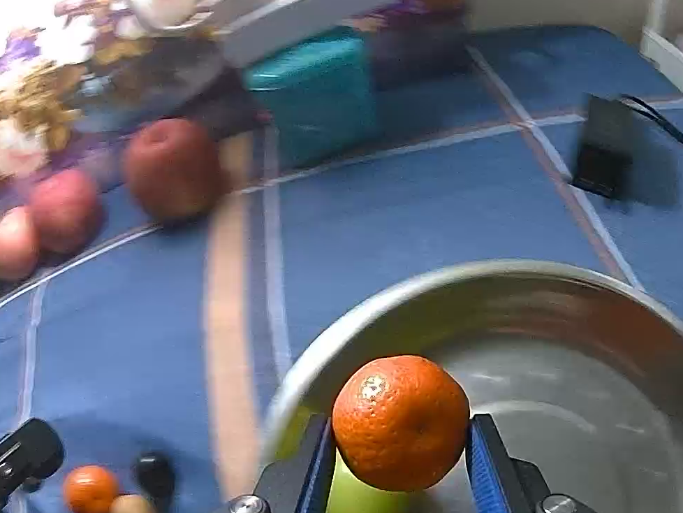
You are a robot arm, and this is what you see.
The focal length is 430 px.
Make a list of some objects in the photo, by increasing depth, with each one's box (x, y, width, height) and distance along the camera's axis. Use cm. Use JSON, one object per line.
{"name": "black power adapter", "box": [571, 96, 70, 103], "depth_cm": 23.7}
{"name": "teal plastic box", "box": [243, 27, 134, 143], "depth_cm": 25.3}
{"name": "red apple", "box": [124, 119, 105, 104], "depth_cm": 25.5}
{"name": "red apple", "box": [28, 168, 75, 86], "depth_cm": 27.2}

